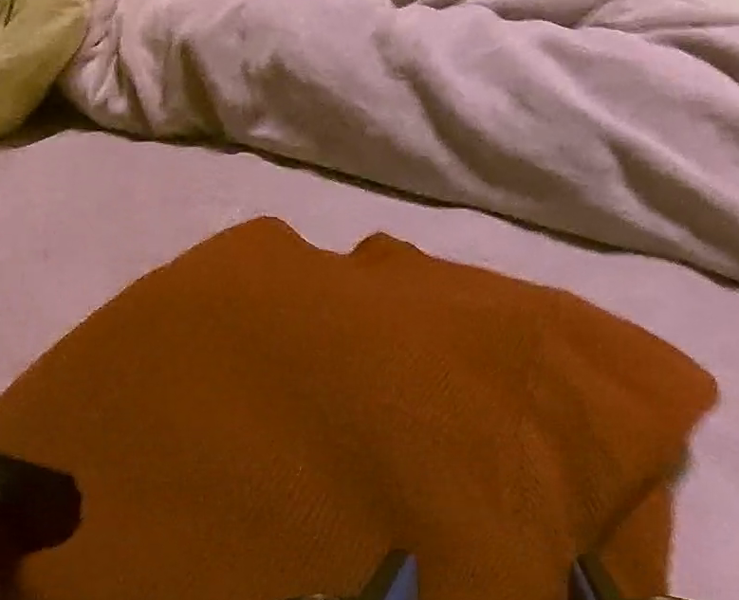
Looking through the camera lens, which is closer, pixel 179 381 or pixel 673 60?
pixel 179 381

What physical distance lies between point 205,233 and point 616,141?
0.861 feet

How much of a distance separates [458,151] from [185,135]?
0.263 meters

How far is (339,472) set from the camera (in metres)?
0.181

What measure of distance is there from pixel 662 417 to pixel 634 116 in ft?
0.915

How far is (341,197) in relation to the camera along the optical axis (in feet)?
1.604

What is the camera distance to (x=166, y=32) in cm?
58.8

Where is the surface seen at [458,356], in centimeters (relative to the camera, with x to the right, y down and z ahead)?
(2.8, 1.8, 22.3)

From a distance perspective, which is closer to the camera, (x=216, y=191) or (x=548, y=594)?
(x=548, y=594)

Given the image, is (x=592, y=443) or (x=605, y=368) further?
(x=605, y=368)

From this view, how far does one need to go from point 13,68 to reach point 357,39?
319 millimetres

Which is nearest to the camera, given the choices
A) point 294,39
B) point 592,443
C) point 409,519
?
point 409,519

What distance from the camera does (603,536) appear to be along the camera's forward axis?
6.78 inches

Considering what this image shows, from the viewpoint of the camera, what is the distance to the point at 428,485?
6.72 inches

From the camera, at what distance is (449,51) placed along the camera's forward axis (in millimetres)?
485

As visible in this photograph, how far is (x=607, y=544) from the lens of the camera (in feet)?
0.566

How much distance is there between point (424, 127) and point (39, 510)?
384mm

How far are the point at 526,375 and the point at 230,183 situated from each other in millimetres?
350

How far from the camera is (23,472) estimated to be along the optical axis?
143 mm

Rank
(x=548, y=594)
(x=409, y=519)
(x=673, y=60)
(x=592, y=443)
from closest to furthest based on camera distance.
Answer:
(x=548, y=594) → (x=409, y=519) → (x=592, y=443) → (x=673, y=60)

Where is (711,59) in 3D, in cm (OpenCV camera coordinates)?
(23.9, -18.5, 45.1)

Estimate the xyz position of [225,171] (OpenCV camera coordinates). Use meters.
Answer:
(-0.112, -0.100, 0.532)

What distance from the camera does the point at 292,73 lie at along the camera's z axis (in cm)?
52.0
